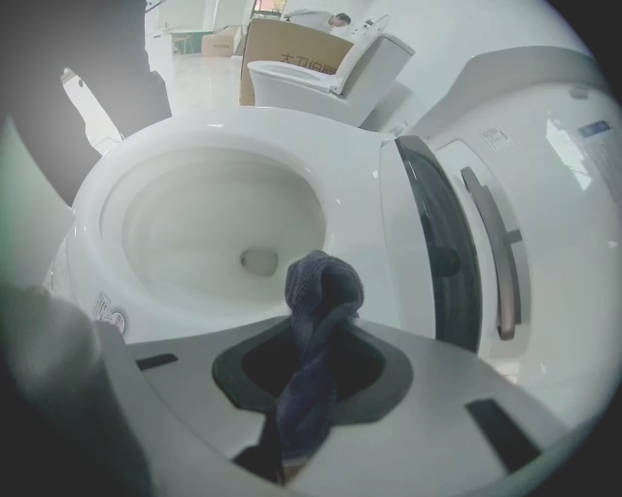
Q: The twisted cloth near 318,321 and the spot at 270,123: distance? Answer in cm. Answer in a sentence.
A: They're about 24.7 cm apart.
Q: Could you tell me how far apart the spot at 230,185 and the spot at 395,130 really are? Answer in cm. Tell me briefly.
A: approx 63.4 cm
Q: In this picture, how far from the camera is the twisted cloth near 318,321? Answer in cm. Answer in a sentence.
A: Its depth is about 9.4 cm.
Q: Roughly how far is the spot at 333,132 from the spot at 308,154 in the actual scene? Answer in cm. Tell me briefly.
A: Best guess: 6.4 cm.
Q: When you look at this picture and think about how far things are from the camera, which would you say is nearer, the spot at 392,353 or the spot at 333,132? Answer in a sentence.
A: The spot at 392,353 sits closer.
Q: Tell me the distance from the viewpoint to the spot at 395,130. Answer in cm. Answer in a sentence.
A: The spot at 395,130 sits about 45.7 cm away.
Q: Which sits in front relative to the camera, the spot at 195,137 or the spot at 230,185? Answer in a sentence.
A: That would be the spot at 195,137.
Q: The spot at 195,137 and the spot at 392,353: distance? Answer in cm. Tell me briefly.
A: Roughly 29.8 cm in a straight line.
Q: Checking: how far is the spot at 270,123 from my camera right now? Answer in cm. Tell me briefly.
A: Roughly 16.9 cm from the viewpoint.
